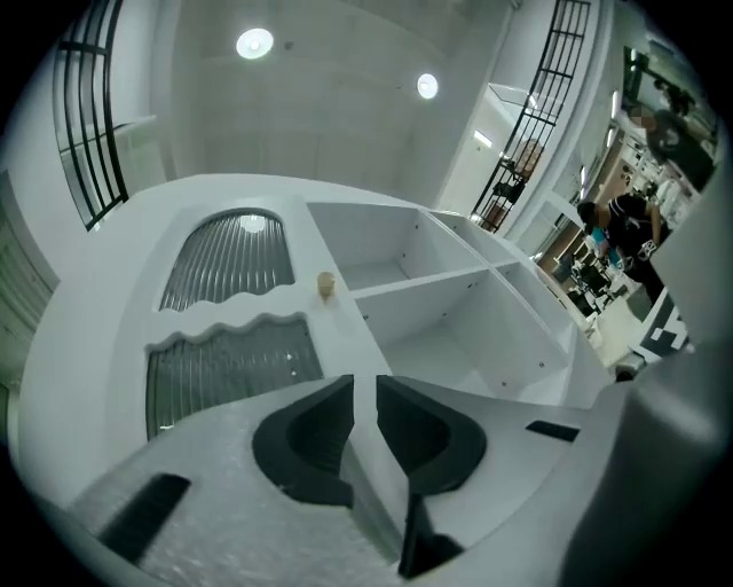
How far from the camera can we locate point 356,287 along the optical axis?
1.857ft

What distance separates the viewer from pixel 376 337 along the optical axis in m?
0.374

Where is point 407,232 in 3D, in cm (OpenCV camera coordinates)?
(14.7, -21.8, 61.6)

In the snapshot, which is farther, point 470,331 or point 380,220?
point 380,220

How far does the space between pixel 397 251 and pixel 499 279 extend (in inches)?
15.31

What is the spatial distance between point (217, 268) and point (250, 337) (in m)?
0.121

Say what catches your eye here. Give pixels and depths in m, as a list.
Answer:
- knob (325,282): 0.187 m

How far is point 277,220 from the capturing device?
0.956 feet

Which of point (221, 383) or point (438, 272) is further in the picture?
point (438, 272)

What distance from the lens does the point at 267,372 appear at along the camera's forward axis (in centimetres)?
13.4

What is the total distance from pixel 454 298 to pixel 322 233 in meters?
0.412

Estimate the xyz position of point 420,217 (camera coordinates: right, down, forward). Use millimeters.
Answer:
(184, -255, 560)

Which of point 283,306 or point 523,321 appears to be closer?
point 283,306

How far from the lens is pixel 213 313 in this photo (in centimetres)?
14.6

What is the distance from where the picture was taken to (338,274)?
0.227 metres

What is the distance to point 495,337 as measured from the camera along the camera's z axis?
0.400 meters

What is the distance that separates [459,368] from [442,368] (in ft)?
0.201

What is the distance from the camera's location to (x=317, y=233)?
0.927 ft
